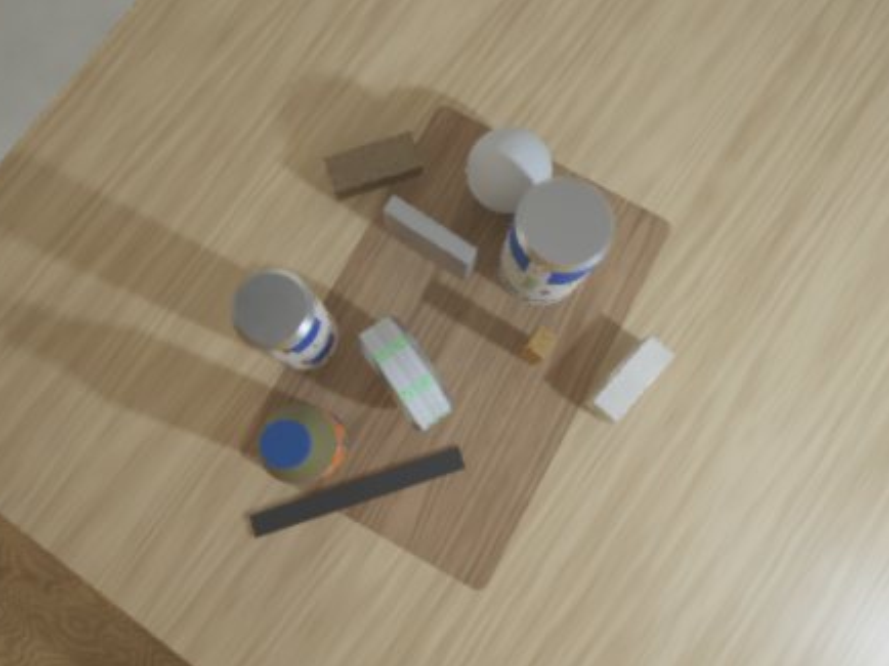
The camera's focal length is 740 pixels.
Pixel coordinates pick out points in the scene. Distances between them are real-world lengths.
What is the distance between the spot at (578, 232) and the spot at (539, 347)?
9.4 centimeters.
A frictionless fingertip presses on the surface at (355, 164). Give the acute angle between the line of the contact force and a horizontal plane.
90 degrees.
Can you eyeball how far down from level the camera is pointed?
82 degrees.
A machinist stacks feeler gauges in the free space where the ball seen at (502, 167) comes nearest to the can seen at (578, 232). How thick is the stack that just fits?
0.8 centimeters.
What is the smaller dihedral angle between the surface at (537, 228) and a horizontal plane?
0 degrees.
